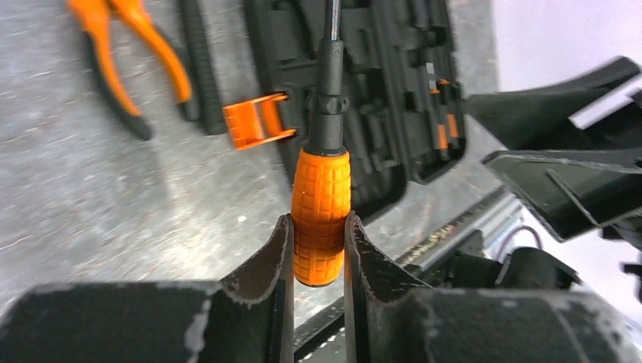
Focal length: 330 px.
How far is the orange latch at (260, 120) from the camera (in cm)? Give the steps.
Actual size ≈ 4.2 cm
Opposite edges: (227, 129), (279, 116)
Size in pixels = √((279 − 227)² + (129 − 116)²) = 54 px
Depth = focal length × actual size / size in pixels = 330 × 4.2 / 54 = 25.7 cm
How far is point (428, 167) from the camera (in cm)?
43.3
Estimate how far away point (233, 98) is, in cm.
27.0
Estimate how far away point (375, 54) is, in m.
0.344
